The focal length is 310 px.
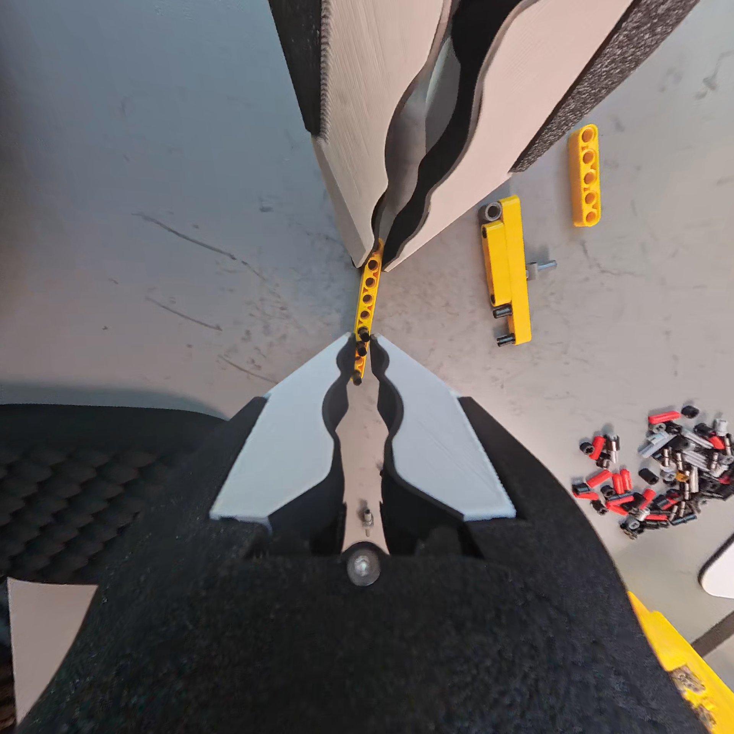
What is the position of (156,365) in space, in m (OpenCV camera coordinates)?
(-0.113, -0.001, 0.166)

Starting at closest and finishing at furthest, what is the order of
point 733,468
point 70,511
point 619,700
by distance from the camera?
1. point 619,700
2. point 70,511
3. point 733,468

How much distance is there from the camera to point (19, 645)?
0.820 ft

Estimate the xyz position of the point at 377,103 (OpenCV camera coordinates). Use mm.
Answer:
(3, -67, 78)

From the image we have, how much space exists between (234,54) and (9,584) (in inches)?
14.28

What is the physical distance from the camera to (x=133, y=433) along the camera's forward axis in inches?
6.40

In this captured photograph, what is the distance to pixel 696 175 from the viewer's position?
0.14 meters

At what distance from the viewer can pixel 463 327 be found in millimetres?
166

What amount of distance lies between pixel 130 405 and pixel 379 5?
0.20m

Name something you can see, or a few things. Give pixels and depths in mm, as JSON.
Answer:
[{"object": "scuffed grey table", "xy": [159, 278], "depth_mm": 149}]

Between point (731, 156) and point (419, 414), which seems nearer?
point (419, 414)

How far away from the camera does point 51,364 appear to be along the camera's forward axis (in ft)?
0.53

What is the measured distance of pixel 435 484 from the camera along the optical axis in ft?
0.23

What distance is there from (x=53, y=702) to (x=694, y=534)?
362 millimetres

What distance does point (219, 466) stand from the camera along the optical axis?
0.07m

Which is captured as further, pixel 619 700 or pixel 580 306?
pixel 580 306

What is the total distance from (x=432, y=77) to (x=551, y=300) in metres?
0.11

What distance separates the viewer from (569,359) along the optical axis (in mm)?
176
